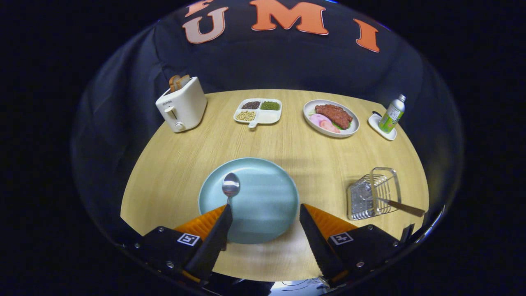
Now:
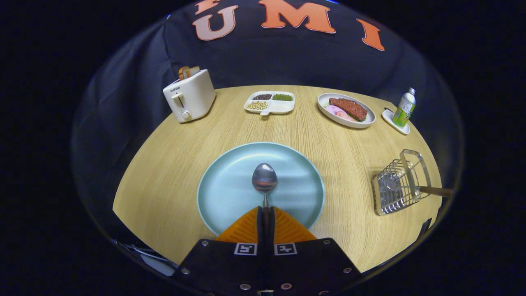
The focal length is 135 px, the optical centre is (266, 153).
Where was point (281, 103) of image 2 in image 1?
[268, 113]
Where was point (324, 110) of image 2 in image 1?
[308, 120]
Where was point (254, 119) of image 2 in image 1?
[243, 130]
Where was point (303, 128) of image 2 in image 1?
[287, 139]
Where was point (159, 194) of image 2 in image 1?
[164, 202]
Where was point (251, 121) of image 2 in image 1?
[240, 132]
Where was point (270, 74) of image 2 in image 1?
[260, 77]
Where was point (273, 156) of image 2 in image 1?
[256, 170]
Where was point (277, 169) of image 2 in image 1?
[258, 181]
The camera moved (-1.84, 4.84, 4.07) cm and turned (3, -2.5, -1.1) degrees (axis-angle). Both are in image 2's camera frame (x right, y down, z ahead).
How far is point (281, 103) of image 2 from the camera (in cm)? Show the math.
In image 1: (268, 113)
Lens distortion: too large to triangulate
Estimated depth: about 39.0 cm
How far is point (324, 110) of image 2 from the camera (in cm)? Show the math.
In image 1: (308, 120)
Lens distortion: too large to triangulate
Estimated depth: about 33.9 cm
